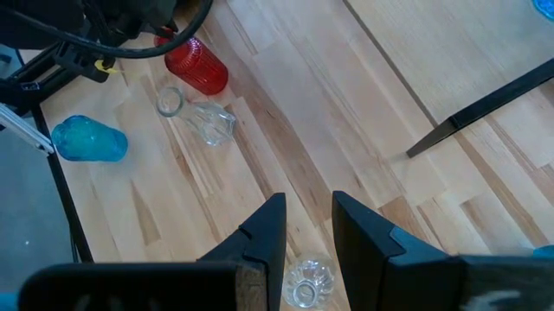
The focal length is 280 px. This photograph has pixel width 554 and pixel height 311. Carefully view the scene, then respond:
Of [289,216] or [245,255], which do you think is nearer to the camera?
[245,255]

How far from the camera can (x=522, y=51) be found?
234mm

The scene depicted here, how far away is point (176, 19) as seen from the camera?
0.495 m

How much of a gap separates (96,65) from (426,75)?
0.301 m

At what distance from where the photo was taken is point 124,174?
480 millimetres

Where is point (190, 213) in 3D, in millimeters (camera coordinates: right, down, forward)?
(-145, 91, 443)

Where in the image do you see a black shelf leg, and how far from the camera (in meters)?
(485,109), 0.205 meters

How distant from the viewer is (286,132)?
425 mm

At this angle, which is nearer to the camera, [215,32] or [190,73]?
[190,73]

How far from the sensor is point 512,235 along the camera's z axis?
34.2 centimetres

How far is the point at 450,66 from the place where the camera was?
0.806ft

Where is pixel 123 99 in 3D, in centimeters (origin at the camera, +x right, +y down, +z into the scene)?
(-28.4, -10.2, 50.1)

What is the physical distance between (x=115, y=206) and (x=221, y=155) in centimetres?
20.9

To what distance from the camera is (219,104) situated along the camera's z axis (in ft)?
1.500

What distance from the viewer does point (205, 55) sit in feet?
1.257

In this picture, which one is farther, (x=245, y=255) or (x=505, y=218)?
(x=505, y=218)

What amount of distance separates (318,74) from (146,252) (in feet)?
1.287

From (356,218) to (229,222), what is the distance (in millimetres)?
369
